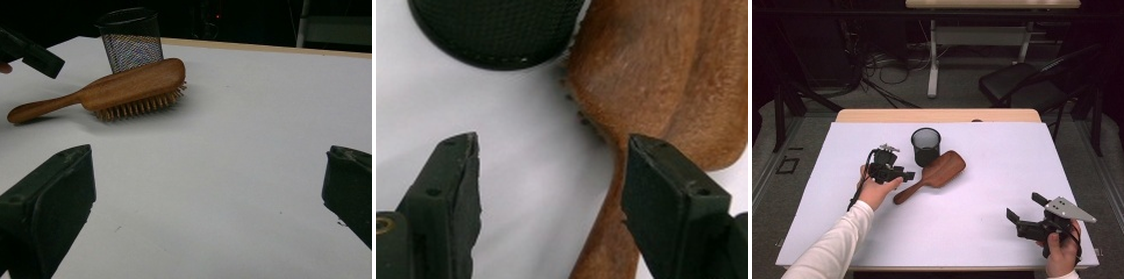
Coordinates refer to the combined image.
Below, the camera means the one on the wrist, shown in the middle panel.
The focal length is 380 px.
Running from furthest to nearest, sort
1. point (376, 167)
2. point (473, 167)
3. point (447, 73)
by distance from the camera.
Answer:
point (447, 73) > point (376, 167) > point (473, 167)

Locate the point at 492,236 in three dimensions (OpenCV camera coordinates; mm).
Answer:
(-27, 38, 144)

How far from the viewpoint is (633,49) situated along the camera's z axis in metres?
0.150

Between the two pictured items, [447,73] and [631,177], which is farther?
[447,73]

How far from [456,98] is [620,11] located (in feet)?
0.253

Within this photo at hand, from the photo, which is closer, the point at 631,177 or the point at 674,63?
the point at 631,177

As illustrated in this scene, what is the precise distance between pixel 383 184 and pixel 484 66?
0.225 ft

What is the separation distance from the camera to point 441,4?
0.149m

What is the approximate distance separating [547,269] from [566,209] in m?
0.026

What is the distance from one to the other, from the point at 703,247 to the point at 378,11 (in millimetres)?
164

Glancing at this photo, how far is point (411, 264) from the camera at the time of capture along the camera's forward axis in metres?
0.060

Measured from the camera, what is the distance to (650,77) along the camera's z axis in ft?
0.485

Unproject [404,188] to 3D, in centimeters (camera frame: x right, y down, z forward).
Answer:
(-6.1, 1.9, 14.0)

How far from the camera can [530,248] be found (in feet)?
0.482

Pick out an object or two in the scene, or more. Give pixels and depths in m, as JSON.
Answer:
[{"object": "cup", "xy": [499, 9], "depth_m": 0.143}]

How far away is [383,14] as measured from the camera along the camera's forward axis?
0.548ft

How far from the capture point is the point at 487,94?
0.168 metres

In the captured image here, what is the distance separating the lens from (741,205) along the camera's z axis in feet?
0.617
